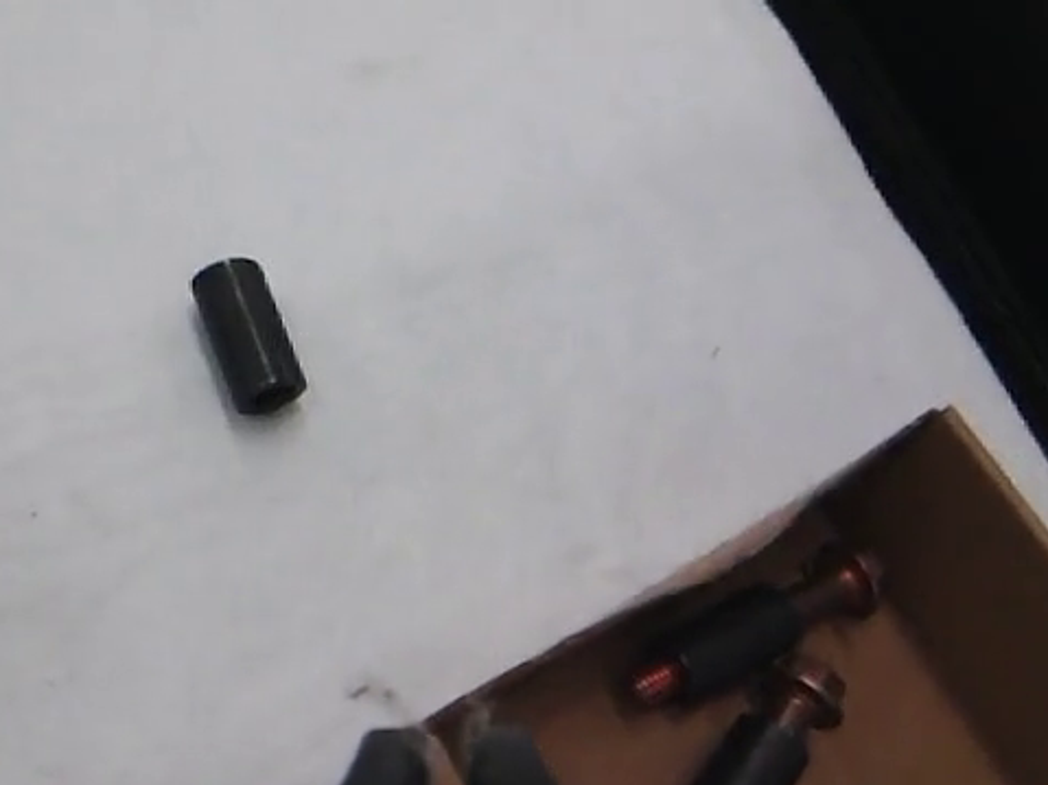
Could you estimate how far the sleeve is from the camera?
22.3 centimeters
The sleeve length?
3.4 centimeters
Where along the depth axis is the box, counting from the camera?
22.7 centimeters
Estimate the sleeve's real width, not how big it looks in the image.
1.7 centimeters
